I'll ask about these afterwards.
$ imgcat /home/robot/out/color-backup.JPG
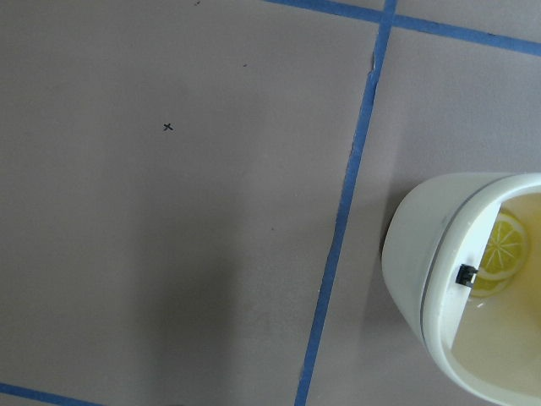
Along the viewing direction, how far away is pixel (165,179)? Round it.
Maybe 35 cm.
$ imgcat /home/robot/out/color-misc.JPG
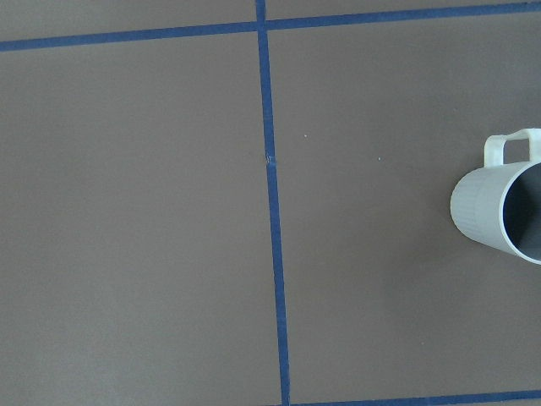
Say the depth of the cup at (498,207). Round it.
31 cm.
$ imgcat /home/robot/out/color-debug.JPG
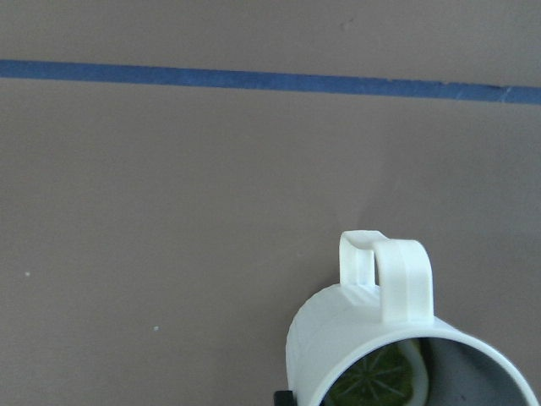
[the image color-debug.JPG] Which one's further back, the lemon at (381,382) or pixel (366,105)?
Pixel (366,105) is the farther one.
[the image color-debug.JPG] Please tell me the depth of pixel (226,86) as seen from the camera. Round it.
23 cm or so.
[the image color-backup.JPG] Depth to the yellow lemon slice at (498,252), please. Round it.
That's 34 cm.
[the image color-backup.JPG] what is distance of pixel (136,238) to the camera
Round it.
I'd say 36 cm.
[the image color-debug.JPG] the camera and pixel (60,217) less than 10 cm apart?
no
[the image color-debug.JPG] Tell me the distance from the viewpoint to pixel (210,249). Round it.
Roughly 23 cm from the viewpoint.
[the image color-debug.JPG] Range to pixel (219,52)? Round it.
Depth: 23 cm.
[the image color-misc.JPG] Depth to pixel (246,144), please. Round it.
Pixel (246,144) sits about 40 cm away.
